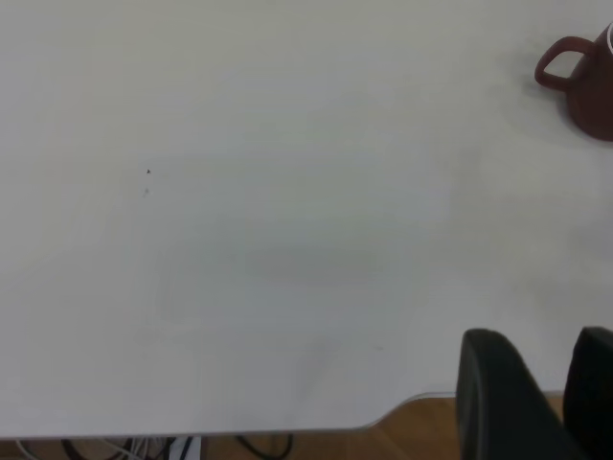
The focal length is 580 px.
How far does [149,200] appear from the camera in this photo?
548 millimetres

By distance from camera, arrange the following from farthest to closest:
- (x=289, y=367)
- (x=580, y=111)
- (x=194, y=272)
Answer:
(x=580, y=111) → (x=194, y=272) → (x=289, y=367)

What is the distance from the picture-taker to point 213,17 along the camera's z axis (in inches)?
25.59

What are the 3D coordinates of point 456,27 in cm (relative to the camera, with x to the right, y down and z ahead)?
(15.4, -22.6, 63.8)

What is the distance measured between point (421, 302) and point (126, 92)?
14.35 inches

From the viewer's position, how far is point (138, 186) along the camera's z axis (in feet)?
1.820

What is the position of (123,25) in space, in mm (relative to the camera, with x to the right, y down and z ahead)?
(-207, -231, 647)

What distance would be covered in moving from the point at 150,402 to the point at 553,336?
32.9cm

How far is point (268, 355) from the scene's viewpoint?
482 millimetres

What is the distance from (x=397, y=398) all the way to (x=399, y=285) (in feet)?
0.315

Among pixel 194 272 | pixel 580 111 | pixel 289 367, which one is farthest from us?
pixel 580 111

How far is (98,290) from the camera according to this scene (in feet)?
1.672

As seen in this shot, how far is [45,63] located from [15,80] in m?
0.034

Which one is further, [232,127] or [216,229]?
[232,127]

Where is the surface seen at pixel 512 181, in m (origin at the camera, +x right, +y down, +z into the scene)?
(0.186, -0.052, 0.550)

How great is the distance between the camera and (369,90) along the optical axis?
0.601 metres

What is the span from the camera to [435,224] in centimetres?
53.2

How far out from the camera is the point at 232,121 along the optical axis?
1.925ft

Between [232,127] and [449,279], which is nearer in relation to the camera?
[449,279]

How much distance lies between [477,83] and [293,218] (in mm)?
241

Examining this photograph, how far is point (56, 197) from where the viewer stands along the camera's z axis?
1.809ft

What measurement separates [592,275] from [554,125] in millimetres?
159

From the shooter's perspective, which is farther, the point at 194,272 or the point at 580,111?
the point at 580,111
